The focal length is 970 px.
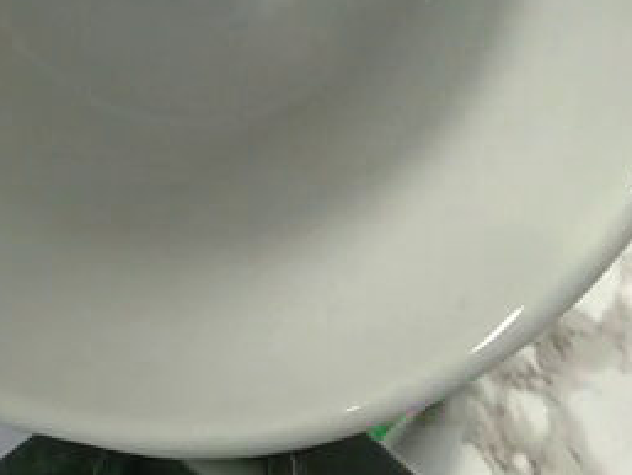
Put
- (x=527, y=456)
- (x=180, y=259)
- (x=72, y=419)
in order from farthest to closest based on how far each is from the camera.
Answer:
1. (x=527, y=456)
2. (x=180, y=259)
3. (x=72, y=419)

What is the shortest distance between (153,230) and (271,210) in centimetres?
1.5

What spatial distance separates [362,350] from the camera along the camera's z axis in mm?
98

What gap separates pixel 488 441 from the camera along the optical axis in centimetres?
55.1

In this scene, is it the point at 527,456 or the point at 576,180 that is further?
the point at 527,456

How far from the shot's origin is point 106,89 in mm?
144

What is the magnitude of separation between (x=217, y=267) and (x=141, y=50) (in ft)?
0.162

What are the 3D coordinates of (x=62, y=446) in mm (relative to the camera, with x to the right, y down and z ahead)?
(-26, 21, 96)

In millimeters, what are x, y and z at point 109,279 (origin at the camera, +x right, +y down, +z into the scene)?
(-23, 5, 108)

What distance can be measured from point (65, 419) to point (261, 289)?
0.029m

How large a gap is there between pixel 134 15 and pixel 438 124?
0.184 ft

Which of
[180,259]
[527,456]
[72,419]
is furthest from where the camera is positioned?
[527,456]

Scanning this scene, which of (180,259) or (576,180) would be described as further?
(180,259)

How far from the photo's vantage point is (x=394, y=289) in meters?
0.103

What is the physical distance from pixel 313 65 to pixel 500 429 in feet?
1.421

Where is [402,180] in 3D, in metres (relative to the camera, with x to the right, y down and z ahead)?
(0.010, -0.007, 0.114)

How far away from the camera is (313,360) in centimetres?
9.9

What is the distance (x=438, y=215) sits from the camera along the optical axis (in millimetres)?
106

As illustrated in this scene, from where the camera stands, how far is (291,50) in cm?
15.0

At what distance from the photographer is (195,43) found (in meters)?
0.149

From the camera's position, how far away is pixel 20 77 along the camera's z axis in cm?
13.0
